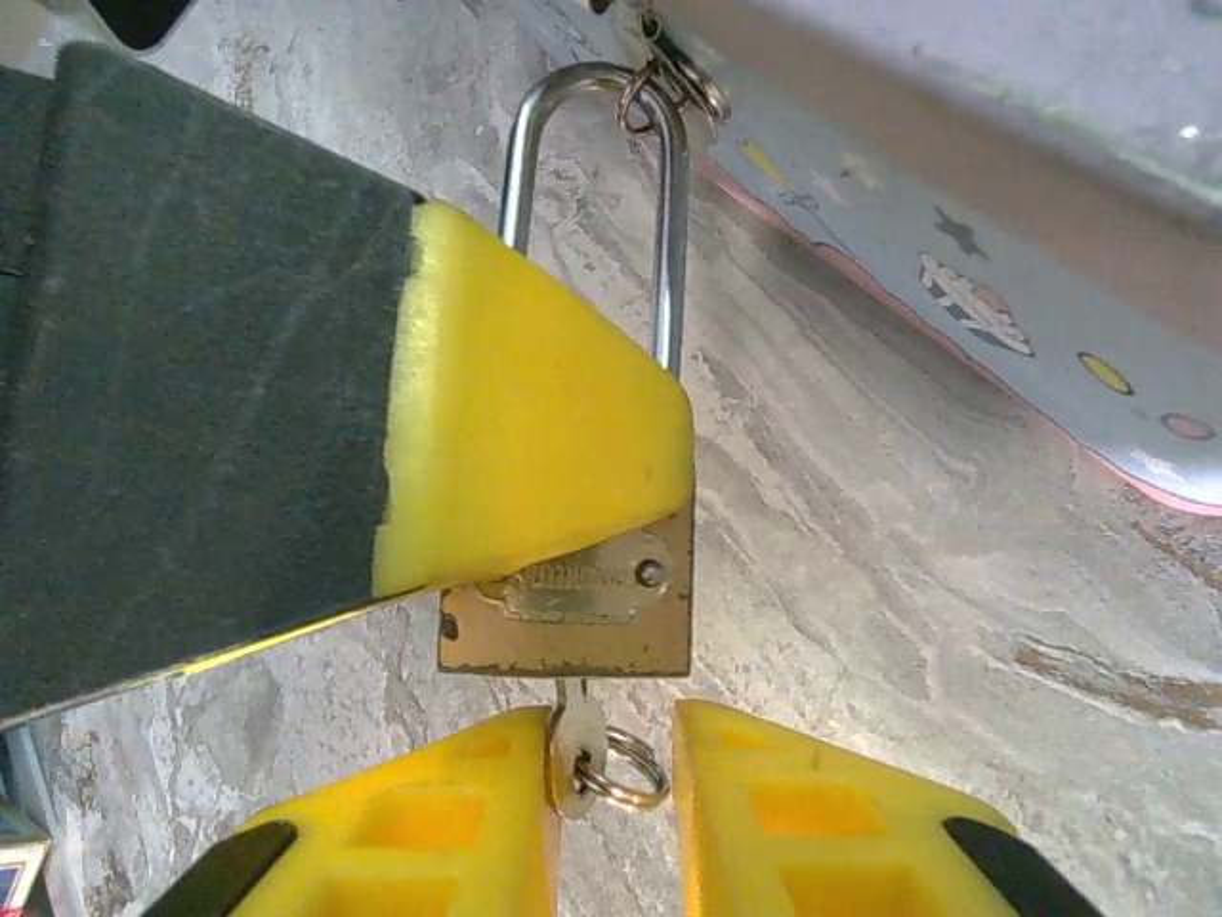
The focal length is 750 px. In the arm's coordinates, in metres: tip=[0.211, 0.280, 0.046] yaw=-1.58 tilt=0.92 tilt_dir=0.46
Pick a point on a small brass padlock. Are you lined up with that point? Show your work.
Small brass padlock: at (573, 612)
Going straight down, the gripper lands at: (622, 741)
Error right in the image ≈ 0.003 m
Error up in the image ≈ 0.014 m
Image right, in the arm's axes = (cos(yaw), sin(yaw)) = (cos(-1.58), sin(-1.58)) = (-0.009, -1.000)
Image up, in the arm's axes = (-sin(yaw), cos(yaw)) = (1.000, -0.009)
Move = error right * image right + error up * image up = 0.003 * (-0.009, -1.000) + 0.014 * (1.000, -0.009) = (0.014, -0.003) m
Goal = tip + move = (0.211, 0.280) + (0.014, -0.003) = (0.225, 0.277) m
Distance to move = sqrt(0.014^2 + (-0.003)^2) = 0.014 m
Lined up (within 0.02 m)? 0.014 < 0.02, so yes
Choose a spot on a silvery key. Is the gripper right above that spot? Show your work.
Silvery key: at (577, 740)
Going straight down, the gripper lands at: (622, 741)
Error right in the image ≈ -0.002 m
Error up in the image ≈ 0.000 m
Image right, in the arm's axes = (cos(yaw), sin(yaw)) = (cos(-1.58), sin(-1.58)) = (-0.009, -1.000)
Image up, in the arm's axes = (-sin(yaw), cos(yaw)) = (1.000, -0.009)
Move = error right * image right + error up * image up = -0.002 * (-0.009, -1.000) + 0.000 * (1.000, -0.009) = (0.000, 0.002) m
Goal = tip + move = (0.211, 0.280) + (0.000, 0.002) = (0.211, 0.282) m
Distance to move = sqrt(0.000^2 + 0.002^2) = 0.002 m
Lined up (within 0.02 m)? 0.002 < 0.02, so yes
